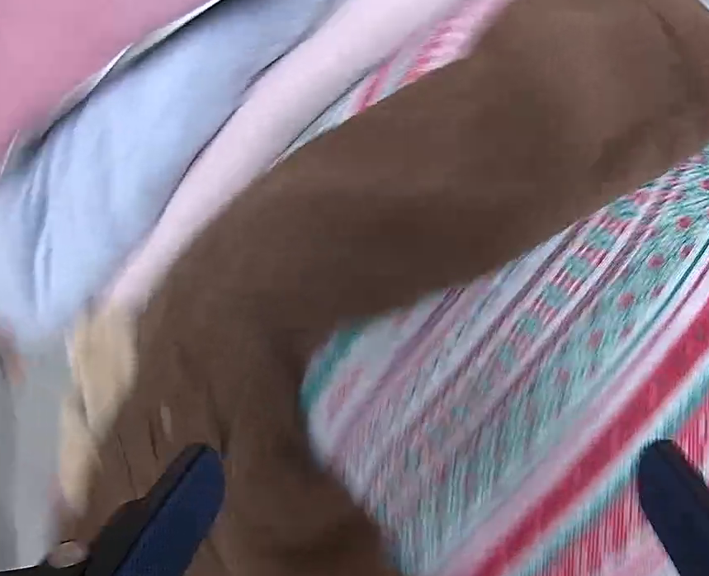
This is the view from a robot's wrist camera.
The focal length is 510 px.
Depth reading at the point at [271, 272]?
13.9 in

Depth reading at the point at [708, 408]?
6.2 in

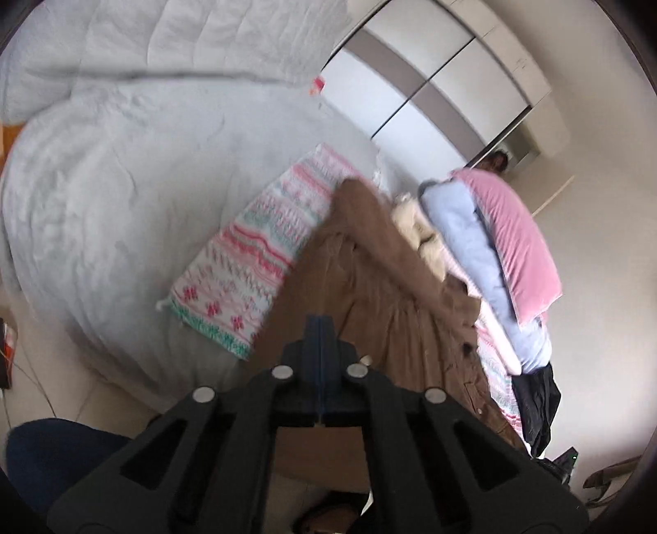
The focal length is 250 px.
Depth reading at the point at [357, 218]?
18.9 in

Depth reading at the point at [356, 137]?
48.1 in

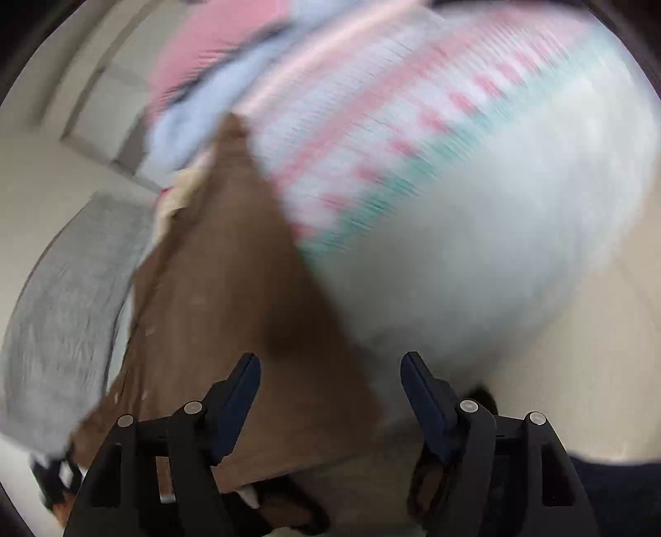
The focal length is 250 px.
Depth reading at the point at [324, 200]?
7.3 in

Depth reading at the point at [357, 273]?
6.1 in

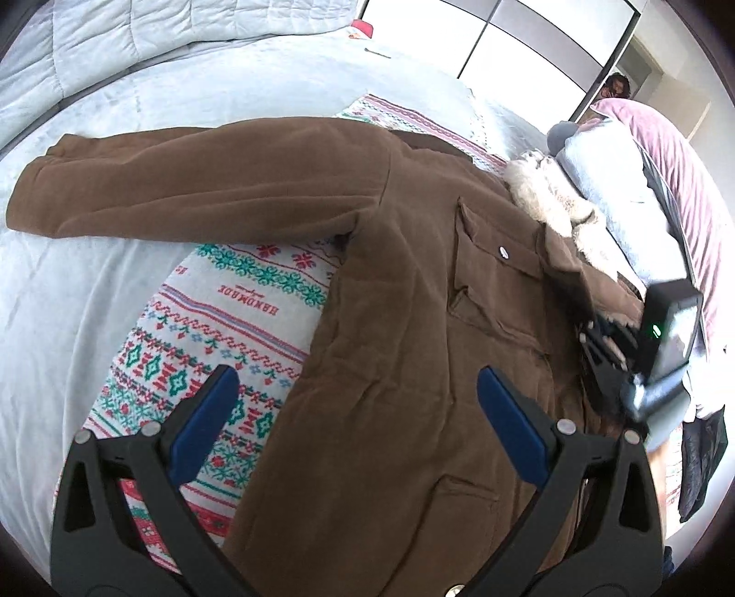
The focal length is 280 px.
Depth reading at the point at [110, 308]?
5.2 in

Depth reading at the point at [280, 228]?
7.0 in

